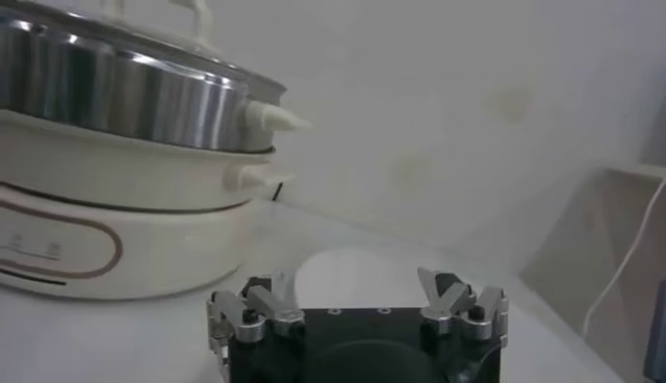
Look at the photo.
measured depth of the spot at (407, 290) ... 18.5 in
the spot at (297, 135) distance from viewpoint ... 27.2 in
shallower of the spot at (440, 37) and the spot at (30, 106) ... The spot at (30, 106)
